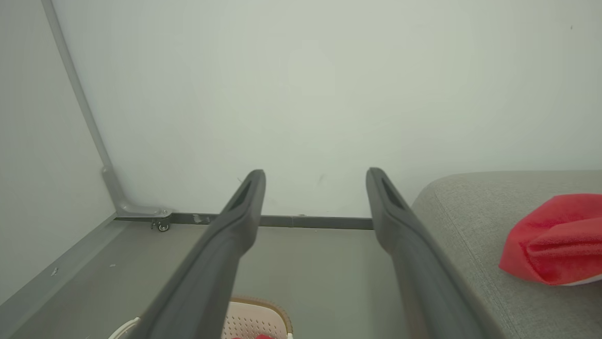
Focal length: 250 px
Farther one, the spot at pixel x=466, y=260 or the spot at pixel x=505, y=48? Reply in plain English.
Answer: Between the spot at pixel x=466, y=260 and the spot at pixel x=505, y=48, the greater distance from the camera belongs to the spot at pixel x=505, y=48.
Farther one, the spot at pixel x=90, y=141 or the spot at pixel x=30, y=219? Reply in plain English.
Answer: Between the spot at pixel x=90, y=141 and the spot at pixel x=30, y=219, the greater distance from the camera belongs to the spot at pixel x=90, y=141.
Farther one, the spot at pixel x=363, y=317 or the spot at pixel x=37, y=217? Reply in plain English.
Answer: Between the spot at pixel x=363, y=317 and the spot at pixel x=37, y=217, the greater distance from the camera belongs to the spot at pixel x=37, y=217.
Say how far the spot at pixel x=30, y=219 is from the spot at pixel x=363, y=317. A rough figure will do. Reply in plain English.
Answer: The spot at pixel x=30, y=219 and the spot at pixel x=363, y=317 are 92 centimetres apart.
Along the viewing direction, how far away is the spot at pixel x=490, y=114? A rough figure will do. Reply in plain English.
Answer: In this image, the depth of the spot at pixel x=490, y=114 is roughly 65 centimetres.
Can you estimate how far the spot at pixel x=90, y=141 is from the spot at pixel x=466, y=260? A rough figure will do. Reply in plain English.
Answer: The Euclidean distance from the spot at pixel x=466, y=260 to the spot at pixel x=90, y=141 measures 110 centimetres.
